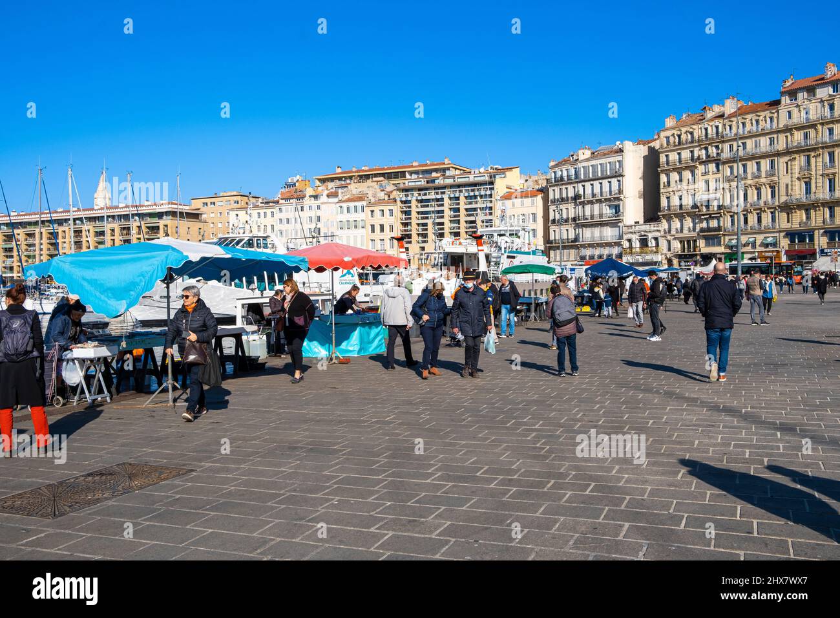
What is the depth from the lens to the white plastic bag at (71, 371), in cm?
1036.7
